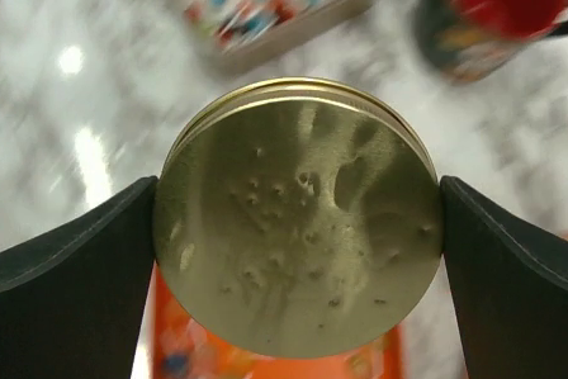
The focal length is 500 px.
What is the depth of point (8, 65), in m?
0.456
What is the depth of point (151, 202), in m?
0.135
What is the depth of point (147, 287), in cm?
13.1
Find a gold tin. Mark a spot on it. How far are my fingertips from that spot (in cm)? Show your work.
Where the fingertips would meet: at (301, 190), depth ≈ 14.9 cm
Gold tin: at (299, 207), depth ≈ 13.1 cm
Ahead = object depth − fingertip depth = 13.1 − 14.9 = -1.8 cm
Right of the fingertips ≈ 0.0 cm
Down from the fingertips ≈ 0.2 cm
Total distance = √(ahead² + right² + down²) = √((-1.8)² + 0.0² + 0.2²) = 1.8 cm
